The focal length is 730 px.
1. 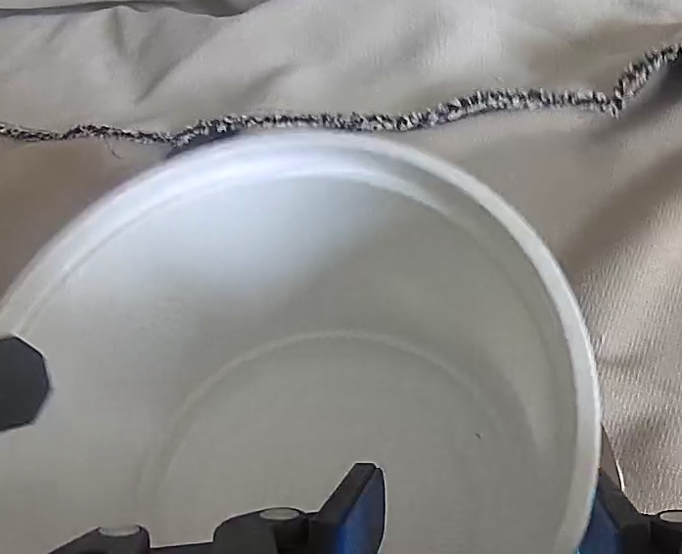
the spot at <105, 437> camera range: 160 mm
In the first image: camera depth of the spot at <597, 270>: 281 mm
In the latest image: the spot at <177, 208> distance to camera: 156 mm
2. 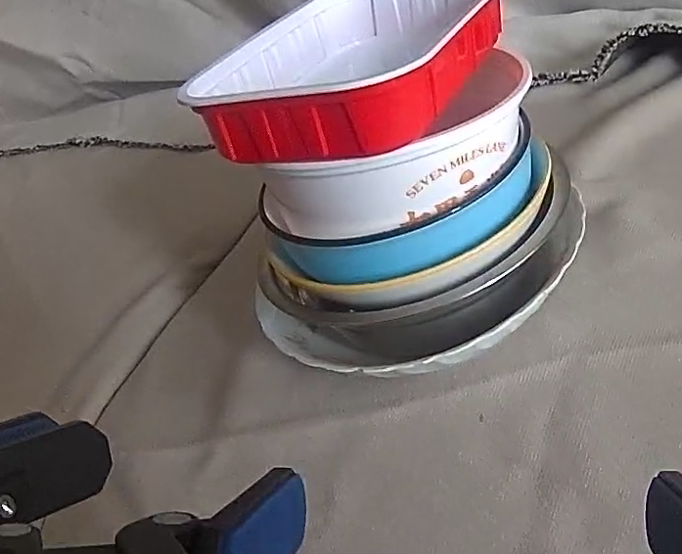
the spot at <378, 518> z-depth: 306 mm
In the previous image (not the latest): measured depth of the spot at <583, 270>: 284 mm
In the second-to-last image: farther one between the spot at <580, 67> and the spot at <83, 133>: the spot at <83, 133>
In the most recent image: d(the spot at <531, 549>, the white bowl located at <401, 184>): 158 mm
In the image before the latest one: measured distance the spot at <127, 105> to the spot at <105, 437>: 356 mm
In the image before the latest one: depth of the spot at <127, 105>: 470 mm
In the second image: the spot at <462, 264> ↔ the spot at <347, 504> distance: 119 mm
